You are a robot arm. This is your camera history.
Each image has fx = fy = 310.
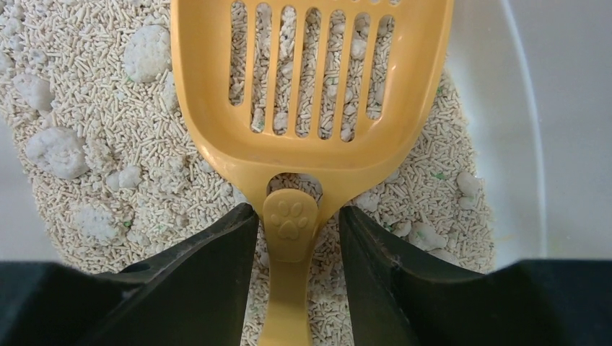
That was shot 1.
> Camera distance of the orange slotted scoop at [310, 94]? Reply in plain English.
Its depth is about 15.3 centimetres.
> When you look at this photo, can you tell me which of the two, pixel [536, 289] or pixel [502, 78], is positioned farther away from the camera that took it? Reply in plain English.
It's pixel [502, 78].
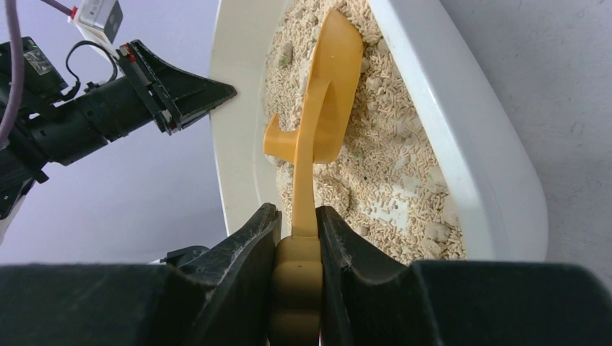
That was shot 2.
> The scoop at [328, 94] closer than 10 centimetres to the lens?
no
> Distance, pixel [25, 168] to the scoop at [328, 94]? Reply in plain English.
Estimated: 31.3 centimetres.
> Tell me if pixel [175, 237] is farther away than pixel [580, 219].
yes
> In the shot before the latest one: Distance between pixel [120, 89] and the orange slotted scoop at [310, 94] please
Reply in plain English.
Straight line: 9.9 centimetres.
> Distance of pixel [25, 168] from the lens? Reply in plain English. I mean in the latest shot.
Roughly 30.5 centimetres.
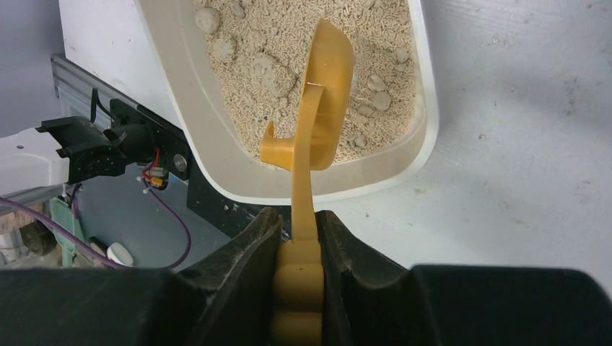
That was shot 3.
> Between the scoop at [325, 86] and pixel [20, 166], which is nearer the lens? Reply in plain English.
That's the scoop at [325, 86].
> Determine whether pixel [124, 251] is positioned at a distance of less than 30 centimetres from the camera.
no
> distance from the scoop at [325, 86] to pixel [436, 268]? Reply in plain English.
About 17.2 centimetres, straight-line.
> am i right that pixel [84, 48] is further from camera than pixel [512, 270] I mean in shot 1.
yes
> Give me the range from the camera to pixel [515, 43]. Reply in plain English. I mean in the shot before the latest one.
Roughly 15.1 centimetres.
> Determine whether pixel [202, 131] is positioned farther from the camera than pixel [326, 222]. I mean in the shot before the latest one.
yes
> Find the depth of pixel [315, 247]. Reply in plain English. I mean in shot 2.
Estimated at 10.4 centimetres.
